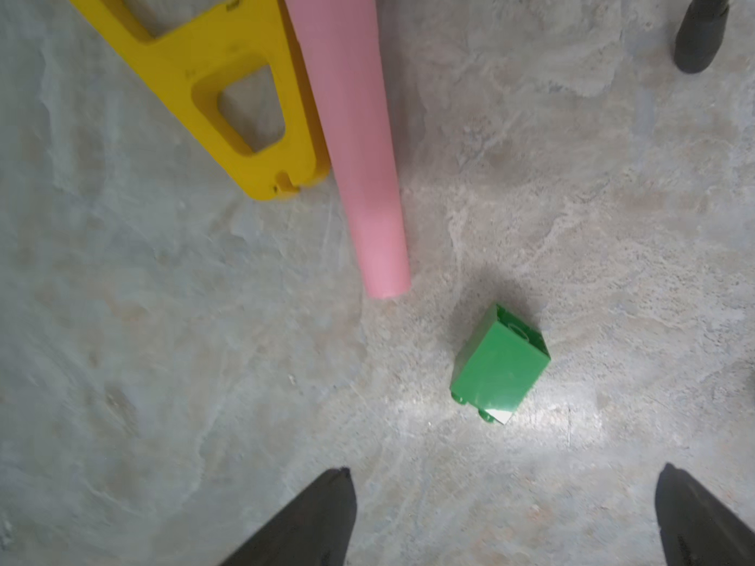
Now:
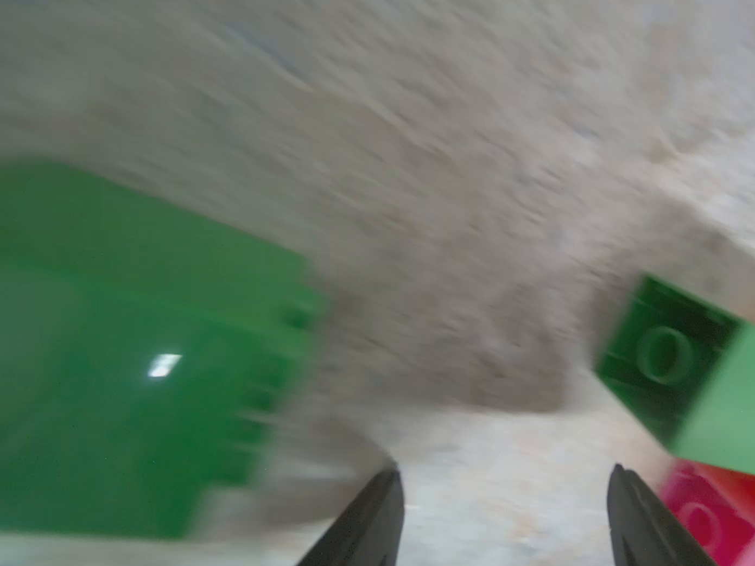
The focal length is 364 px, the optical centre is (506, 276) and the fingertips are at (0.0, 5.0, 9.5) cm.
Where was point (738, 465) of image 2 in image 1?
out of view
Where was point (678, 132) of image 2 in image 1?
out of view
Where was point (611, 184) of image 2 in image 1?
[753, 324]
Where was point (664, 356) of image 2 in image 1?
out of view
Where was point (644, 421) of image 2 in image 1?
out of view
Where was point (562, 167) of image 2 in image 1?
[728, 322]
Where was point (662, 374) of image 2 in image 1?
out of view
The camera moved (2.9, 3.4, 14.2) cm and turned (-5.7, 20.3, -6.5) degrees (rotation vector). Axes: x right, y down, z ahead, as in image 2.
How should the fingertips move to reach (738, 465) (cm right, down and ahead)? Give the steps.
Same point in image 1: out of view, so can't triangulate
Depth: about 9.2 cm
Right of the camera: about 5.9 cm
Down from the camera: about 4.5 cm
From the fingertips = (right, down, depth) - fingertips = (5.9, 4.5, 9.2) - (0.0, 5.0, 9.5) = (5.9, -0.5, -0.3) cm
If I closed now, would that point be between the fingertips? no
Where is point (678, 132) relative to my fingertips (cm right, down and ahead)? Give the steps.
Same point in image 1: out of view, so can't triangulate
Depth: about 8.8 cm
Right of the camera: about 4.2 cm
Down from the camera: about -3.3 cm
From the fingertips = (right, down, depth) - fingertips = (4.2, -3.3, 8.8) - (0.0, 5.0, 9.5) = (4.2, -8.3, -0.7) cm
If I closed now, would that point be between the fingertips? no
